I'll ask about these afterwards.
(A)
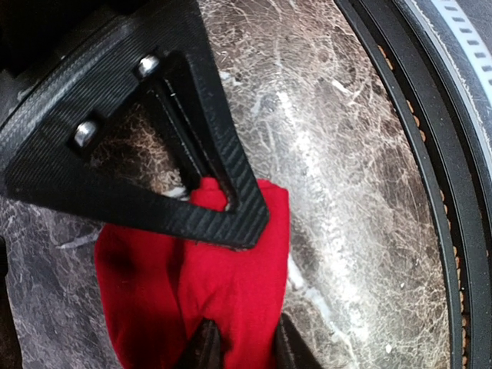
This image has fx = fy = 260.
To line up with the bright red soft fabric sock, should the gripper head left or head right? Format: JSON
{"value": "left"}
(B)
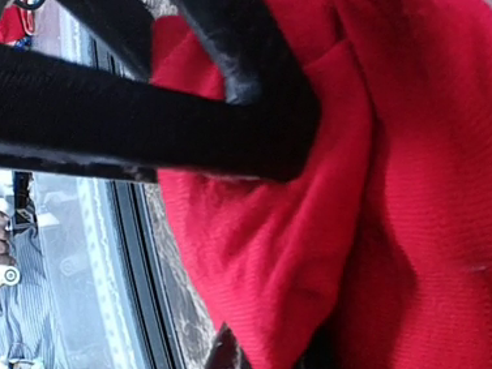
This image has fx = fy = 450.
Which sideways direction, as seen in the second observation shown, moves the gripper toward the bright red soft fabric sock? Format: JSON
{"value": "right"}
